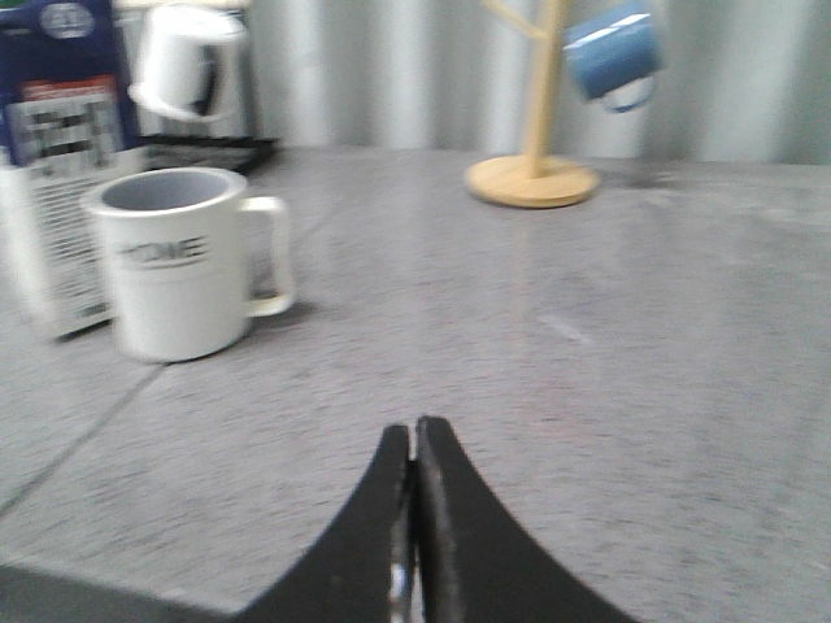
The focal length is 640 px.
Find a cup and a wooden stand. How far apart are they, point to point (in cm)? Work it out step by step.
Cup: pixel (169, 223), depth ≈ 34.3 cm
Wooden stand: pixel (533, 178), depth ≈ 64.3 cm
Gap across the image ≈ 26.3 cm
Depth gap = 64.3 - 34.3 = 30.0 cm
Total distance = sqrt(gap across the image^2 + depth gap^2) = sqrt(26.3^2 + 30.0^2) = 39.9 cm
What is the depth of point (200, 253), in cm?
35.9
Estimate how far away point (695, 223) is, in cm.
56.5
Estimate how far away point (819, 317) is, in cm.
42.1
